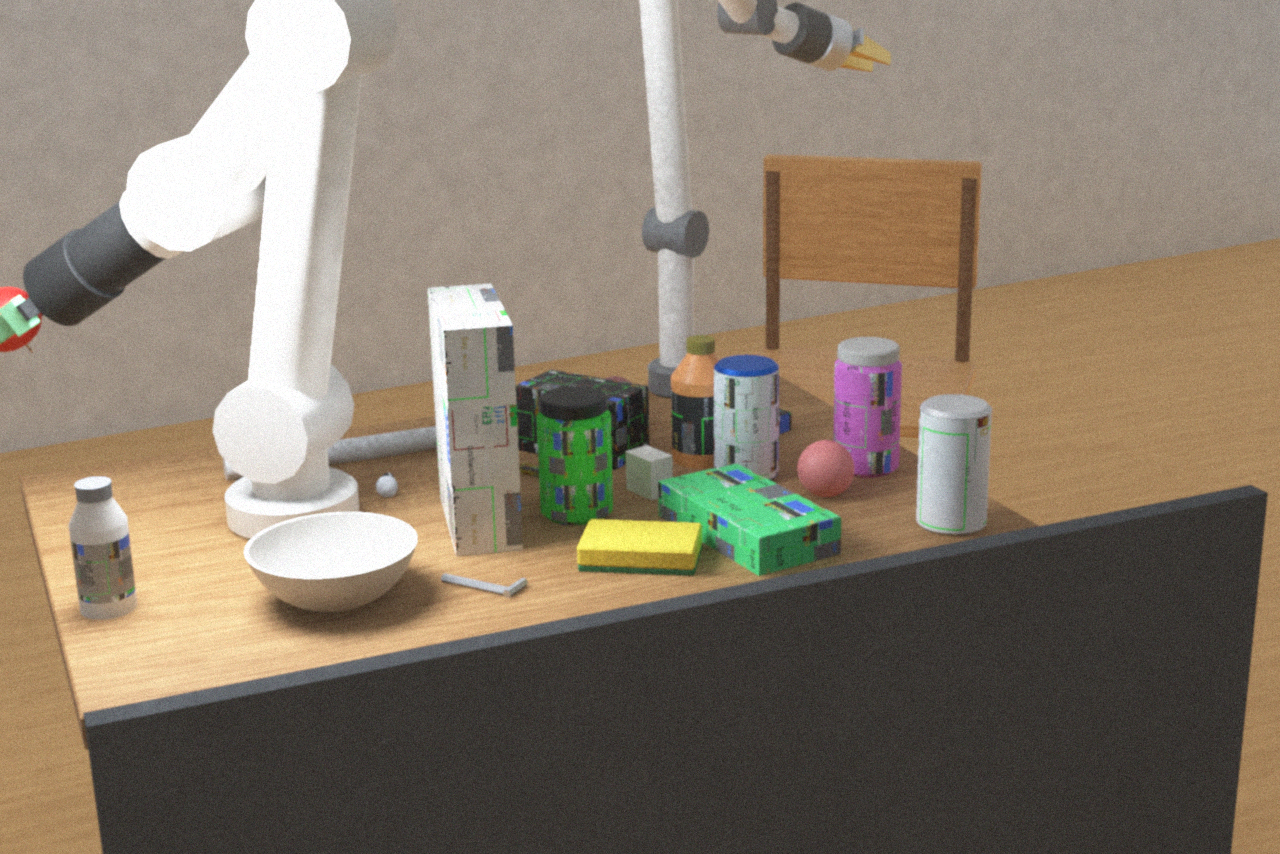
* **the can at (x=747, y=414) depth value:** 1.8 m
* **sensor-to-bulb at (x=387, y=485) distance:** 1.8 m
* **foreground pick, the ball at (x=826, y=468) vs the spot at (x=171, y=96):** the ball at (x=826, y=468)
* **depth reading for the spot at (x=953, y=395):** 1.7 m
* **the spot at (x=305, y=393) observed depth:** 1.6 m
